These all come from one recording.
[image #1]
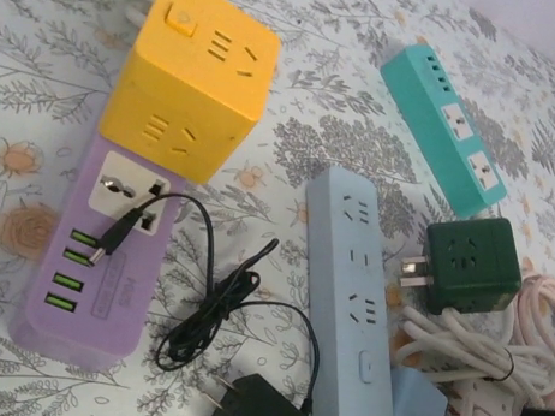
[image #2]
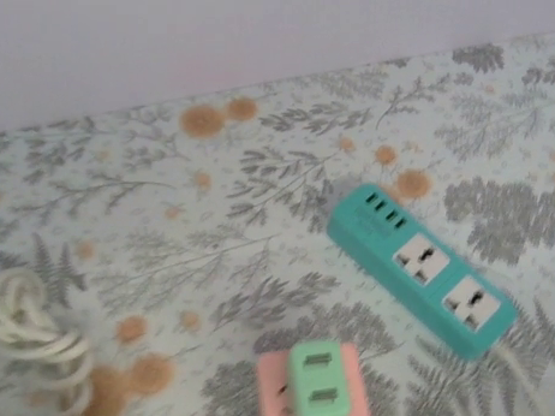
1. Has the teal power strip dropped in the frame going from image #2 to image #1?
no
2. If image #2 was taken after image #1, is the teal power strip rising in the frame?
no
